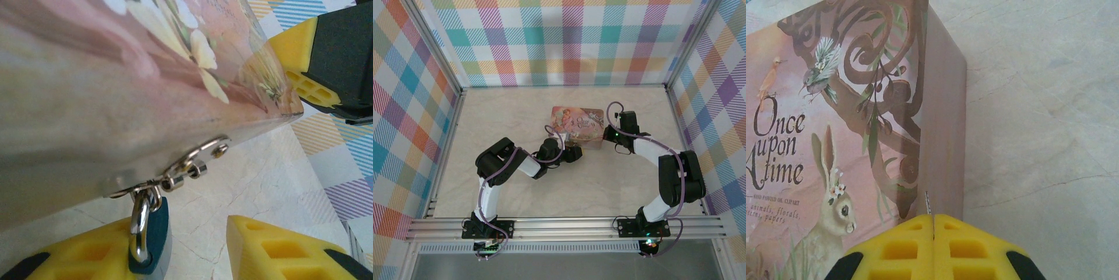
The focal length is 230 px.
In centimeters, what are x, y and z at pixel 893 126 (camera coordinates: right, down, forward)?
(-1.5, -0.6, 9.7)

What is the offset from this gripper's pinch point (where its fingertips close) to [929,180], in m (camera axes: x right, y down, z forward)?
(-0.002, -0.016, 0.017)

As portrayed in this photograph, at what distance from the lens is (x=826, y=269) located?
0.332 feet

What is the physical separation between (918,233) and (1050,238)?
0.331 ft

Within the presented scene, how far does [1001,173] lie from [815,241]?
0.115m

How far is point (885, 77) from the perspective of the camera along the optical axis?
3.99 inches

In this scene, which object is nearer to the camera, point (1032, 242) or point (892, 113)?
point (892, 113)

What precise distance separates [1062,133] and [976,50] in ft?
0.292

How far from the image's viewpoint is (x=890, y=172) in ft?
0.308

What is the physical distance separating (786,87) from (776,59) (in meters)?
0.025

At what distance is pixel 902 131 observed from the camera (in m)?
0.096

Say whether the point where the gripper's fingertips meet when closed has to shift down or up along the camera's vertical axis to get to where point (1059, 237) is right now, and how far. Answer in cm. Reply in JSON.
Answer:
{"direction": "down", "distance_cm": 2.2}

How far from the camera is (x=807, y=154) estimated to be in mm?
115

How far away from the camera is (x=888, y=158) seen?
9.5 centimetres

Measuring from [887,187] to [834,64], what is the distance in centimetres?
6.9

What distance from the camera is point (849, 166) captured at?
0.103m

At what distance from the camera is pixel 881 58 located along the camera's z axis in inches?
4.07

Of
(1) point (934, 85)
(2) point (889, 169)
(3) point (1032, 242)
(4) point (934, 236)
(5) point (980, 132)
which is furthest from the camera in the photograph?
(5) point (980, 132)

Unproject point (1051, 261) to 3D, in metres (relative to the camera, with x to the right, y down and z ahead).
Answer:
(0.071, 0.071, 0.133)

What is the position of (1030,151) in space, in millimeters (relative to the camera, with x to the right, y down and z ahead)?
(66, 7, 148)

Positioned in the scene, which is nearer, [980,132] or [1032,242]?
[1032,242]

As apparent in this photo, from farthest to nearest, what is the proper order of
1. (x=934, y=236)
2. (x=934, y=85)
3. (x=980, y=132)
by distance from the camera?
1. (x=980, y=132)
2. (x=934, y=85)
3. (x=934, y=236)

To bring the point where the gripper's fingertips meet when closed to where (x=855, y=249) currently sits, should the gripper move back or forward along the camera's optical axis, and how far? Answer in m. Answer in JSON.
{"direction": "back", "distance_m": 0.027}

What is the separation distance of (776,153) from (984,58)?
0.502ft

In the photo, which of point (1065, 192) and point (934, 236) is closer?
point (934, 236)

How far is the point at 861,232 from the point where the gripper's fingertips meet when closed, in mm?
30

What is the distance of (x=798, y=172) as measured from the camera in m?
0.117
